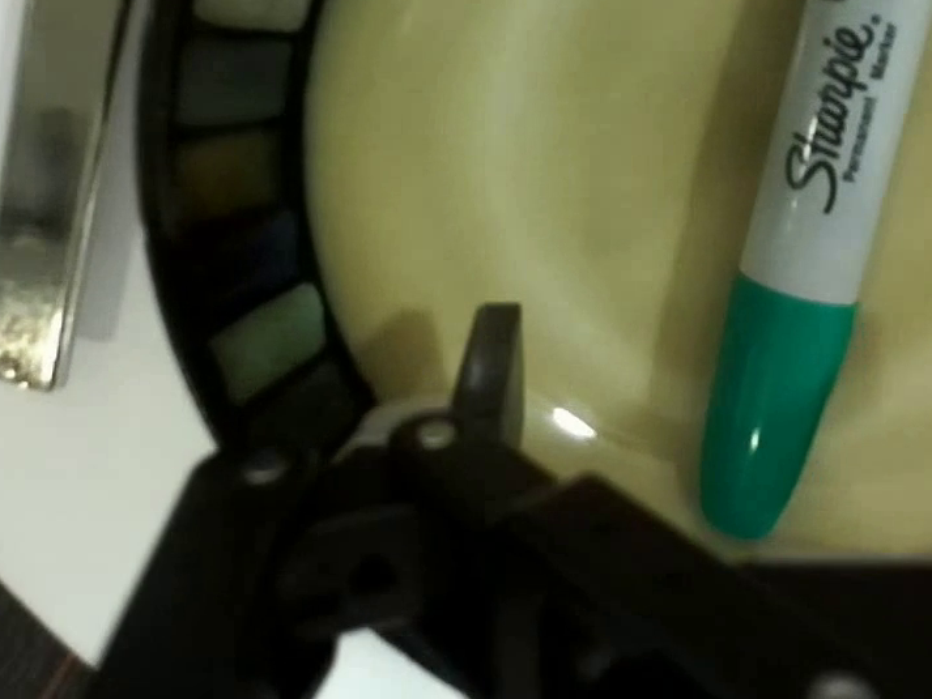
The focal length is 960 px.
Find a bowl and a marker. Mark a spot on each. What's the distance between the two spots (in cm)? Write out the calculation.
Bowl: at (233, 79), depth ≈ 13.3 cm
Marker: at (835, 156), depth ≈ 16.6 cm
Offset in the image plane ≈ 9.2 cm
Depth offset = 16.6 − 13.3 = 3.3 cm
Total distance = √(offset in the image plane² + depth offset²) = √(9.2² + 3.3²) = 9.8 cm
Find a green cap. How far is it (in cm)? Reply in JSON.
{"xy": [778, 404], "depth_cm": 17.8}
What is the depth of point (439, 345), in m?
0.17
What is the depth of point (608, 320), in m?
0.19
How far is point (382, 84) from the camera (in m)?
0.16
